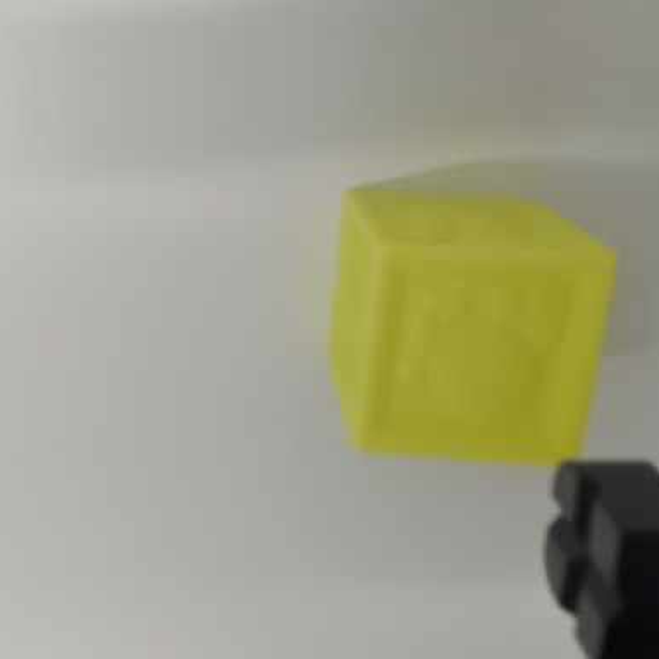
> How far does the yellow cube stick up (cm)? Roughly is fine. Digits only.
6
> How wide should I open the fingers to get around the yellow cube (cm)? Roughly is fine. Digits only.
7
